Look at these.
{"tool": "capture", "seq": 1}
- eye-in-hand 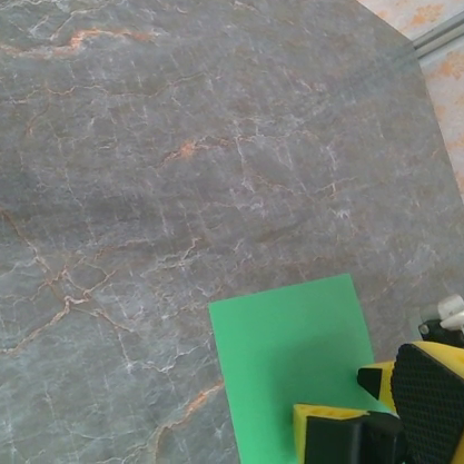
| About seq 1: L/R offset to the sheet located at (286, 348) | Right 0.083 meters |
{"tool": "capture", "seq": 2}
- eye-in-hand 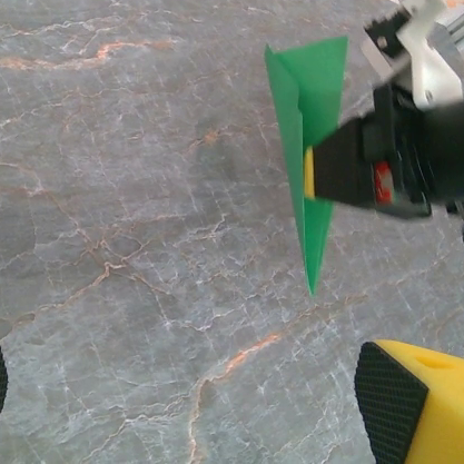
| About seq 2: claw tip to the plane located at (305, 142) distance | 0.259 meters |
